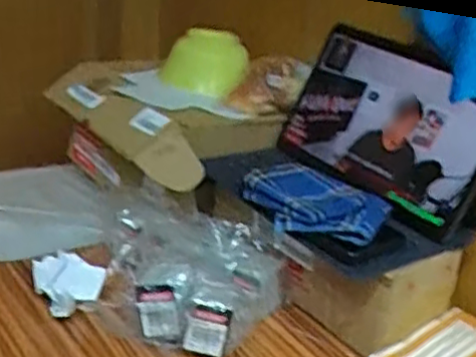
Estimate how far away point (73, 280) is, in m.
0.634
